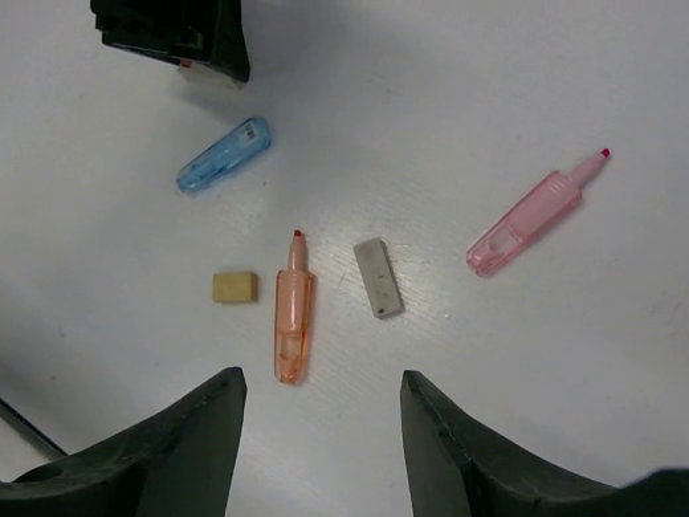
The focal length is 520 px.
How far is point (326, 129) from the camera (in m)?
0.40
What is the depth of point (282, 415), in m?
0.39
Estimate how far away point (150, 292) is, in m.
0.43
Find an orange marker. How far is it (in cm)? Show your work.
Location: (292, 318)
Opposite edges: (288, 383), (299, 231)
Span in pixels = √((299 − 288)² + (383 − 231)²) = 152 px
Real span ≈ 11.3 cm
Distance = focal length × real span / span in pixels = 520 × 11.3 / 152 = 38.7 cm
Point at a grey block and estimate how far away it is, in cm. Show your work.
Location: (378, 277)
Opposite edges: (367, 240), (391, 316)
Span in pixels = √((391 − 367)² + (316 − 240)²) = 80 px
Real span ≈ 5.7 cm
Distance = focal length × real span / span in pixels = 520 × 5.7 / 80 = 37.0 cm
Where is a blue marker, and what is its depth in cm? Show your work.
Location: (224, 154)
Opposite edges: (177, 184), (269, 126)
Span in pixels = √((269 − 177)² + (184 − 126)²) = 109 px
Real span ≈ 8.8 cm
Distance = focal length × real span / span in pixels = 520 × 8.8 / 109 = 42.0 cm
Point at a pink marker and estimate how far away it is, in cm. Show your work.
Location: (534, 216)
Opposite edges: (473, 271), (606, 149)
Span in pixels = √((606 − 473)² + (271 − 149)²) = 180 px
Real span ≈ 11.5 cm
Distance = focal length × real span / span in pixels = 520 × 11.5 / 180 = 33.2 cm
